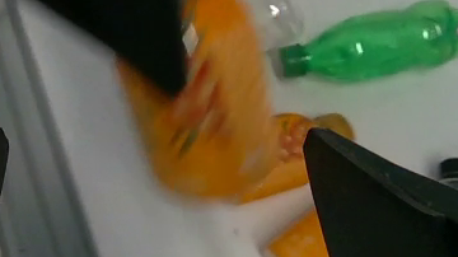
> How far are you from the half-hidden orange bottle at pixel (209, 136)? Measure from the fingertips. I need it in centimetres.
The gap is 6.2 cm.
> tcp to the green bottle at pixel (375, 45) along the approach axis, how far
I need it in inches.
Around 8.7 in to go.
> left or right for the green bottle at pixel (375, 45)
My answer: right.
